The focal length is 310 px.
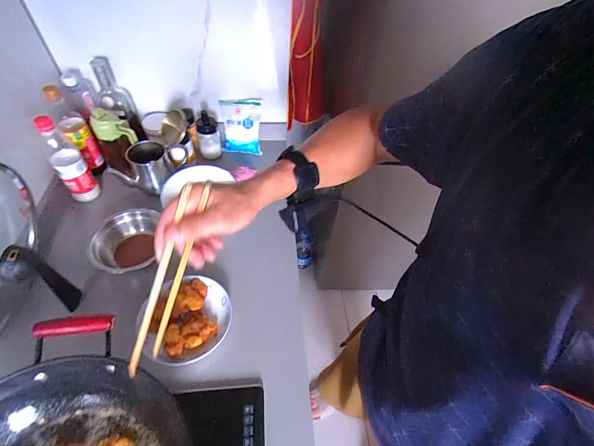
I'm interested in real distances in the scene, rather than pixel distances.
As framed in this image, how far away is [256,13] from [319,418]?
135.1 cm

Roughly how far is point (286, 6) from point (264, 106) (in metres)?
0.265

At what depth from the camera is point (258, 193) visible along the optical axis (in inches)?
15.31

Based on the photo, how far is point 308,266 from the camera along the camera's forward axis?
1.381 meters

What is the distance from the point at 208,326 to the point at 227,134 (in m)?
0.605

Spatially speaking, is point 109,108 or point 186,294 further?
point 109,108

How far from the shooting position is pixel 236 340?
1.254 m

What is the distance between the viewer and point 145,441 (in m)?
0.438

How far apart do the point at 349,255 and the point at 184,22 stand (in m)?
0.996

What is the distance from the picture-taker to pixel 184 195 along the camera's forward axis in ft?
1.130

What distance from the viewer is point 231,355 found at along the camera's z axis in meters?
1.217

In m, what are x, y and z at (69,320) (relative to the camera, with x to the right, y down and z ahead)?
(-0.327, 0.140, 0.453)

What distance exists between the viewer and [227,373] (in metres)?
1.194

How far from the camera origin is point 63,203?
2.569 feet

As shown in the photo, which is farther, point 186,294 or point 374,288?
point 374,288

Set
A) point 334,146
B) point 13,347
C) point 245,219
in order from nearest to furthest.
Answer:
point 245,219
point 334,146
point 13,347

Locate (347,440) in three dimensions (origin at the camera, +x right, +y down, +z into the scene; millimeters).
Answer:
(188, 811, 1156)

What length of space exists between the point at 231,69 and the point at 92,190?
57.7 cm

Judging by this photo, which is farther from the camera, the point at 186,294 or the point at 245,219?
the point at 186,294

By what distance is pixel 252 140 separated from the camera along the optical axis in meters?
1.012

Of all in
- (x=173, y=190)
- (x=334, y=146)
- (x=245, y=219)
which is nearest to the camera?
(x=245, y=219)

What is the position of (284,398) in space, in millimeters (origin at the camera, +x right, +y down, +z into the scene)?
(-49, 695, 1231)

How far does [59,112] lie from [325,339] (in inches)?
47.68
